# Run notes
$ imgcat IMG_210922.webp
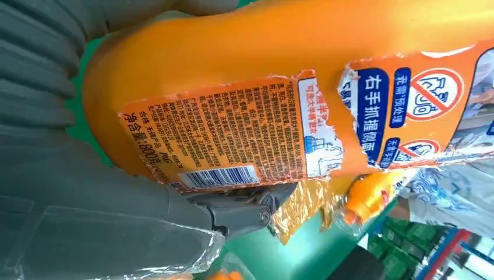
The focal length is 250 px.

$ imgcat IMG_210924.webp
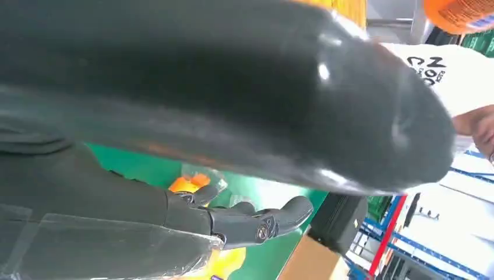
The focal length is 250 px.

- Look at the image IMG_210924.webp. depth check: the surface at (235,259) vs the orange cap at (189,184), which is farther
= surface at (235,259)
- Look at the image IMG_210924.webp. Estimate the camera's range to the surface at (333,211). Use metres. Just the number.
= 0.76
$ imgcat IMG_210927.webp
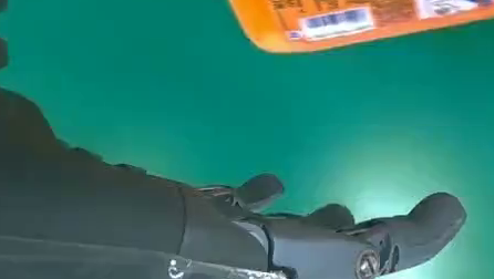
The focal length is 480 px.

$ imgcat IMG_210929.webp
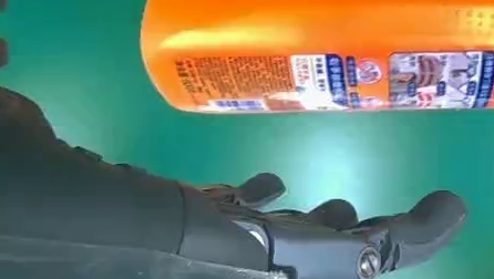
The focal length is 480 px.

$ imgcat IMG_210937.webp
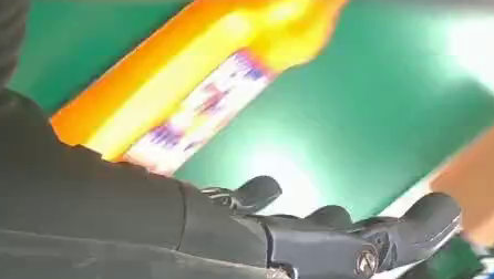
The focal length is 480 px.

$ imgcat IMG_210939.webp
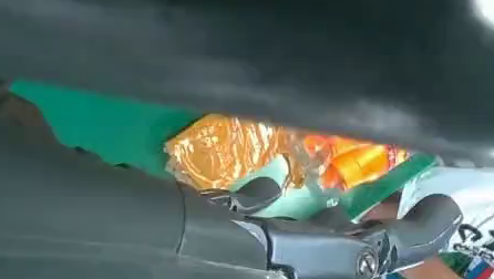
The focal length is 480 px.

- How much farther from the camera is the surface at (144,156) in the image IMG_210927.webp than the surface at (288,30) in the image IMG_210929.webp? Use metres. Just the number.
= 0.22
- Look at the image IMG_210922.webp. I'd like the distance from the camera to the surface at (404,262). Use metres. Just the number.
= 2.41
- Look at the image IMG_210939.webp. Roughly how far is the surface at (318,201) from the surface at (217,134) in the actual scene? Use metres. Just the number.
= 0.31
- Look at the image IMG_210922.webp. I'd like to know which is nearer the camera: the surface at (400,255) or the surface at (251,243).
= surface at (251,243)
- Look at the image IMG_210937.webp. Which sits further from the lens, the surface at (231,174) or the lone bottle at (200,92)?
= surface at (231,174)
